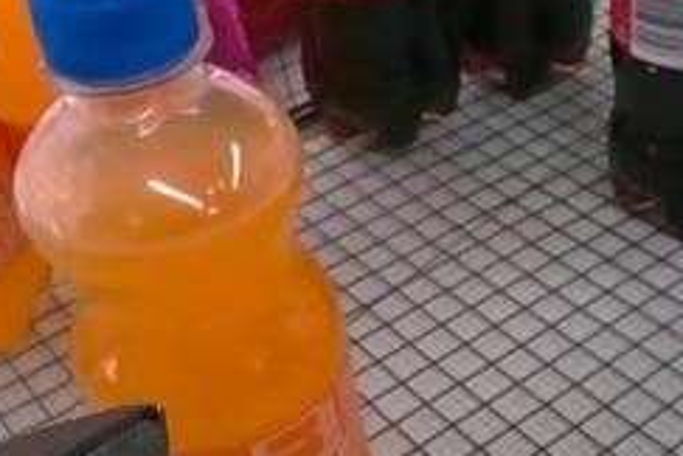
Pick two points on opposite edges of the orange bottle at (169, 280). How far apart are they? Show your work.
Physical size: about 4.7 cm
Edge pixels: (79, 303), (302, 247)
Size in the image = sqrt((302 - 79)^2 + (303 - 247)^2) = 230 px
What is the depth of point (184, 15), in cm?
19.6
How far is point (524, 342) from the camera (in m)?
0.35
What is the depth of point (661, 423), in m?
0.32
